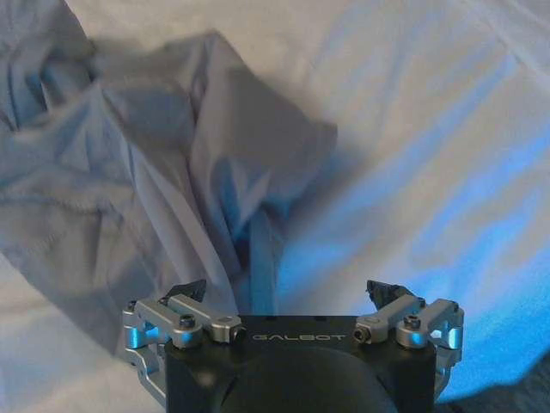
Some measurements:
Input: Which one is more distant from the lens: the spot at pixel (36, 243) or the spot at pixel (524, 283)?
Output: spot at pixel (36, 243)
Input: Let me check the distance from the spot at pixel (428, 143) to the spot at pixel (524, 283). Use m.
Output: 0.140
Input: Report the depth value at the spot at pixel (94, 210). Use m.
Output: 0.306
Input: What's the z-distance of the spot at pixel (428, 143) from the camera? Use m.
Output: 0.313
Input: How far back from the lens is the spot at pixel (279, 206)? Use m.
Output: 0.267
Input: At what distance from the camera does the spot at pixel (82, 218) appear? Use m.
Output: 0.303
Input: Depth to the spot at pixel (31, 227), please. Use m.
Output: 0.299
